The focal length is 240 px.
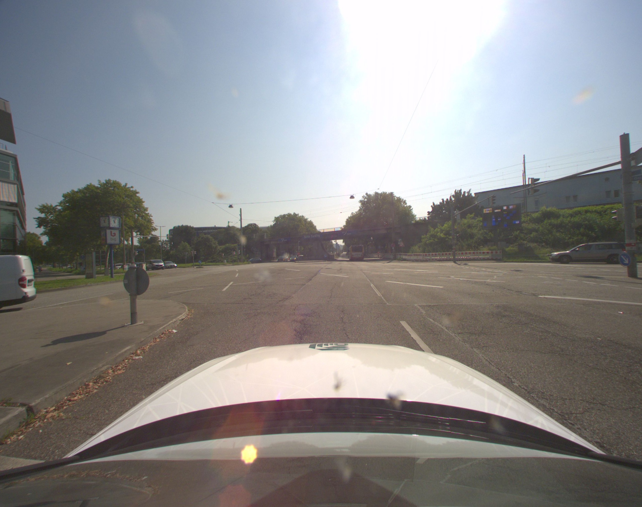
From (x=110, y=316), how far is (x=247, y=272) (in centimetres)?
1364

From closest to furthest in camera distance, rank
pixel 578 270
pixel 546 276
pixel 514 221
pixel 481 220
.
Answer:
pixel 546 276 < pixel 578 270 < pixel 514 221 < pixel 481 220

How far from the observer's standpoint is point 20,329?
4.83 metres

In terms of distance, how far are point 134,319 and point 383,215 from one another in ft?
259

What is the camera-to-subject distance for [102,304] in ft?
24.7

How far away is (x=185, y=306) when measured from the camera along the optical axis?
664 cm

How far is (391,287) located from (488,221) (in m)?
27.7

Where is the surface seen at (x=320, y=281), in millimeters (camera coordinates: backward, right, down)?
(-12317, -271, 1506)

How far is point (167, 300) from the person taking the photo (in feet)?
25.3

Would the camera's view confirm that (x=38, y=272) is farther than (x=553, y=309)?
Yes

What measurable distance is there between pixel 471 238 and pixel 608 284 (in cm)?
2558

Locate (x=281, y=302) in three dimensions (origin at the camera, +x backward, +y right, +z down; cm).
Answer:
(-766, -141, 159)

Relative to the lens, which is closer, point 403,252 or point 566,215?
point 566,215

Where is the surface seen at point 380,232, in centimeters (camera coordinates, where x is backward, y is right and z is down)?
(-4934, 1130, -392)

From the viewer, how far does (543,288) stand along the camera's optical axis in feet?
28.0

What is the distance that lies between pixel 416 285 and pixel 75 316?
11061 millimetres

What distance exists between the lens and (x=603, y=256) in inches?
714

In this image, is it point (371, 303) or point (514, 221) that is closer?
point (371, 303)

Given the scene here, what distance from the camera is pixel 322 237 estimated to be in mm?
59073

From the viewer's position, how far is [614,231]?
24218mm

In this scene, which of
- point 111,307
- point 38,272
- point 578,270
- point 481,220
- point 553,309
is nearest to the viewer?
point 553,309

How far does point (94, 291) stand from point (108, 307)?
8.96 meters

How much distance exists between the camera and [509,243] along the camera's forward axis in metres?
29.5
